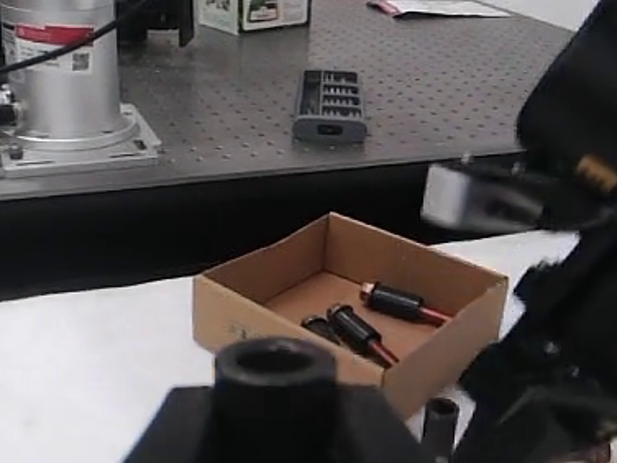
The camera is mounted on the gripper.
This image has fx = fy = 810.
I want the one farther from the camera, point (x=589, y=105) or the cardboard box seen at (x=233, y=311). the cardboard box seen at (x=233, y=311)
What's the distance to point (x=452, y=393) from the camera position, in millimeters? 506 mm
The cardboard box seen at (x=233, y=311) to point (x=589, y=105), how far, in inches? 11.8 in
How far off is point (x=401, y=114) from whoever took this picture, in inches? 32.7 in
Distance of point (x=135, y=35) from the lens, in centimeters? 101.7 cm
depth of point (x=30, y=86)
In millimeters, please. 616 mm
